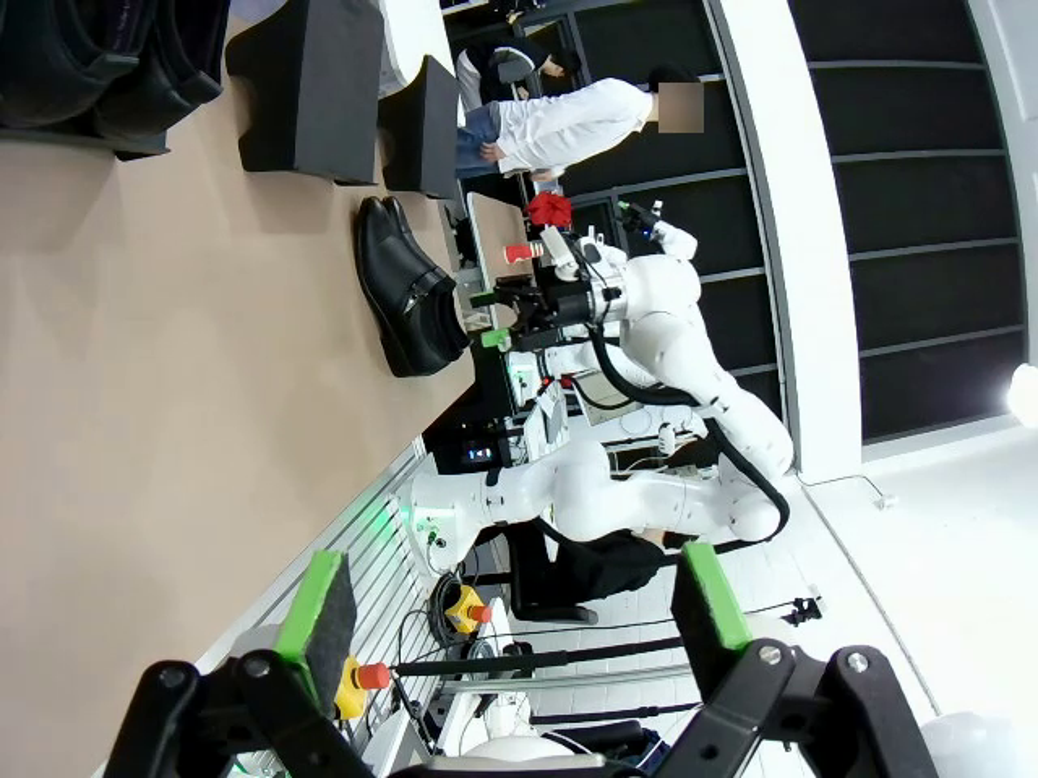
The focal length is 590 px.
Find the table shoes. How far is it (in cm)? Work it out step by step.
Position in the image: (407, 290)
Endpoints: (377, 197), (438, 370)
Span in pixels = √((438 - 377)² + (370 - 197)²) = 183 px
Real span ≈ 26.7 cm
Depth = focal length × real span / span in pixels = 590 × 26.7 / 183 = 86.1 cm
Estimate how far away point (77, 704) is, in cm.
25.5
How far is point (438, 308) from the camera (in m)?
0.86
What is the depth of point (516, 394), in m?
2.15
